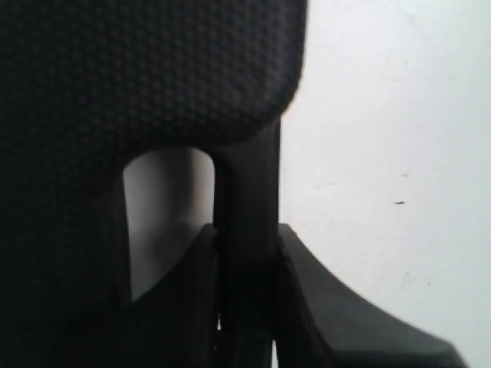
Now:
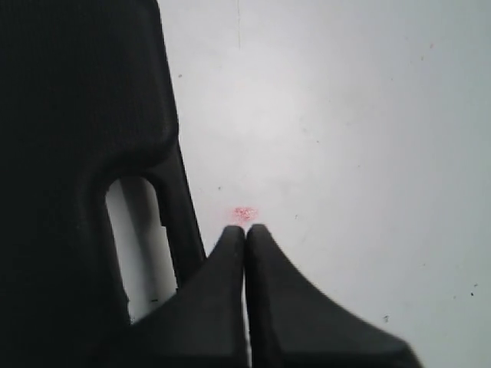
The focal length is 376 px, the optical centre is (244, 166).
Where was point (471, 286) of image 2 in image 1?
out of view
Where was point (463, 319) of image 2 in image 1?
out of view
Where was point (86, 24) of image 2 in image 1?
out of view
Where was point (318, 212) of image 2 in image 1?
out of view
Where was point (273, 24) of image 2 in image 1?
out of view
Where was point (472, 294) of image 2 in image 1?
out of view
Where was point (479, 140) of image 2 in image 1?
out of view
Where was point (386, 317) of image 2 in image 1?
out of view
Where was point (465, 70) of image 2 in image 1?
out of view
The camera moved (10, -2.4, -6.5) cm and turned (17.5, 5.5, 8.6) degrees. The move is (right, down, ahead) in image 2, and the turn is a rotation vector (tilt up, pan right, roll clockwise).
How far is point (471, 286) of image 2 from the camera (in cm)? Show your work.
Same point in image 1: out of view, so can't triangulate
Depth ~ 28.8 cm
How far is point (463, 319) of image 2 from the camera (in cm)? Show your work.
Same point in image 1: out of view, so can't triangulate
Depth ~ 28.3 cm
